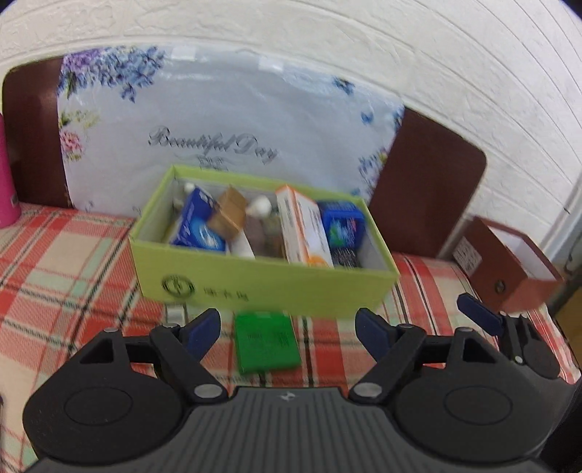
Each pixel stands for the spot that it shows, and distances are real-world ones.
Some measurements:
Question: How far off is the spot at pixel 339,239 from the spot at pixel 206,289?
Answer: about 18.0 cm

Question: how far the spot at pixel 294,435 from the spot at pixel 318,301
Answer: about 24.5 cm

Question: For the log: distance between the spot at pixel 479,199 and the spot at pixel 169,369?
Answer: about 58.1 cm

Question: Is the spot at pixel 205,262 nearer the camera than the spot at pixel 318,301, or is it the reverse?
Answer: the spot at pixel 205,262

Question: What's the depth to the spot at pixel 339,239?
Answer: about 34.6 cm

Question: From the camera, how far is the spot at pixel 294,435?
Answer: about 4.5 cm

Question: Okay, the spot at pixel 169,369 versus the spot at pixel 479,199: which one's closer to the camera?
Answer: the spot at pixel 169,369

Question: Give me the depth of the spot at pixel 206,289.
Answer: about 26.2 cm

